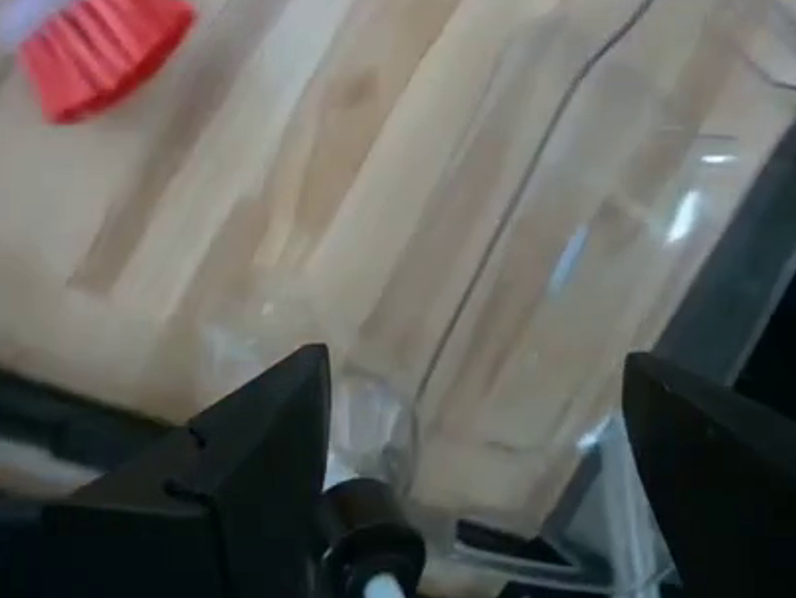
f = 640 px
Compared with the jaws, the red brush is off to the left.
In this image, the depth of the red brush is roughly 0.246 m.
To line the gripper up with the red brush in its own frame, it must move 0.058 m up.
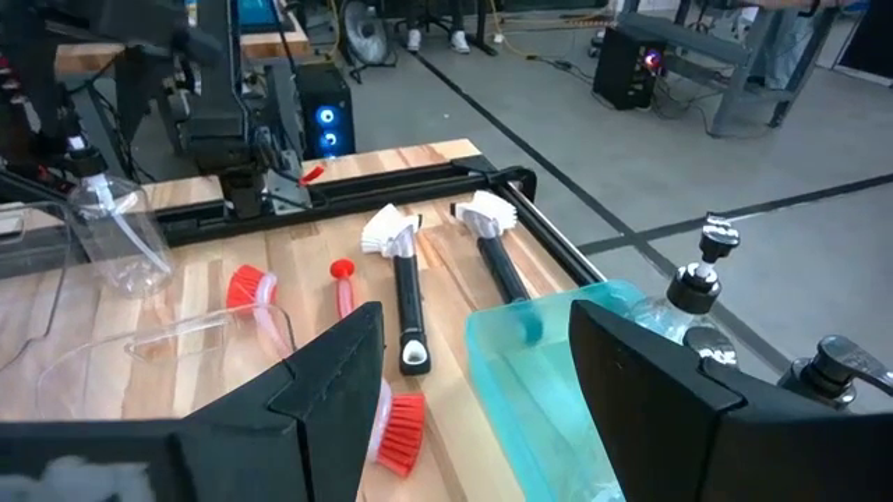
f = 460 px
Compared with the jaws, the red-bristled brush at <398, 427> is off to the left.
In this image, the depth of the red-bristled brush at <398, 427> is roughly 0.376 m.
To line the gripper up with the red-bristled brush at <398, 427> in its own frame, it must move 0.217 m down.
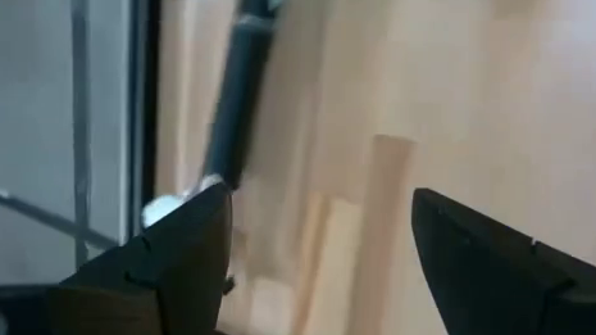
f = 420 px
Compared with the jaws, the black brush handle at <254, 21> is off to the left.
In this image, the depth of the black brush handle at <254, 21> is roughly 0.293 m.
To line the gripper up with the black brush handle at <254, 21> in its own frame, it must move 0.028 m up.
